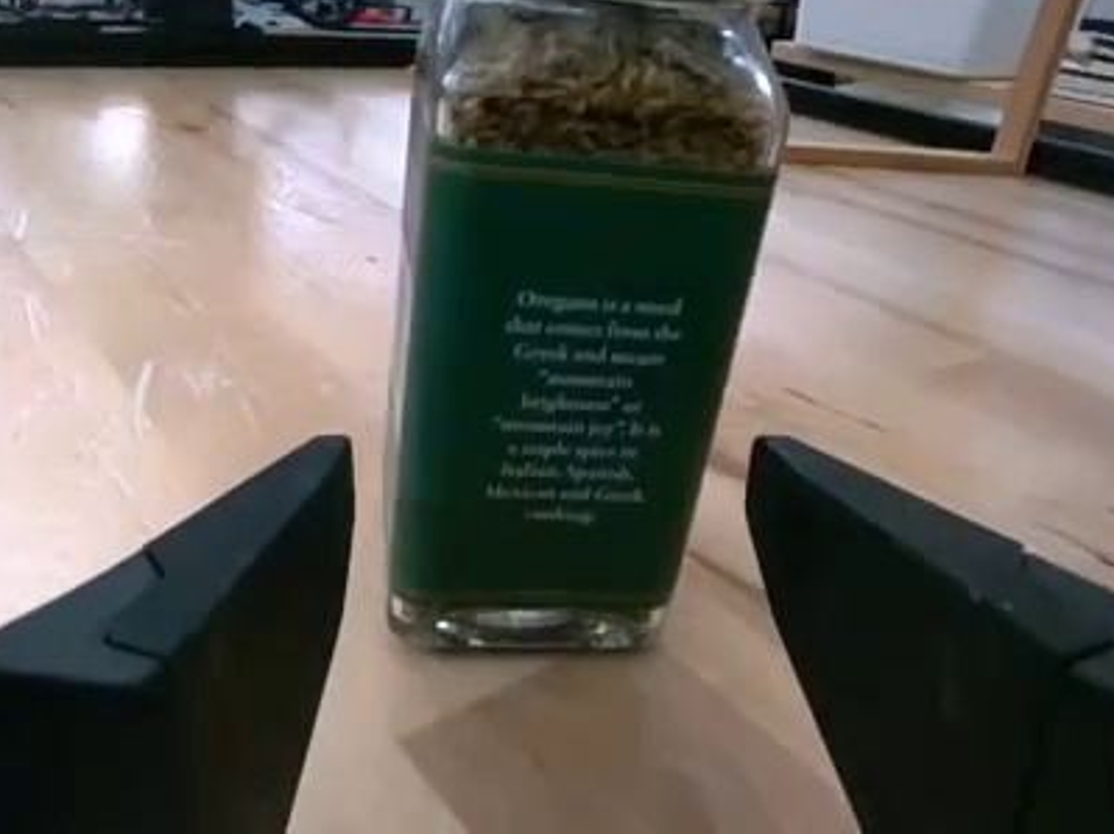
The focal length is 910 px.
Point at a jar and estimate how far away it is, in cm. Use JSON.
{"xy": [582, 249], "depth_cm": 10.5}
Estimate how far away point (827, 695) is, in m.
0.088
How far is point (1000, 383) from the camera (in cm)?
24.1
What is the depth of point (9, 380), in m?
0.186
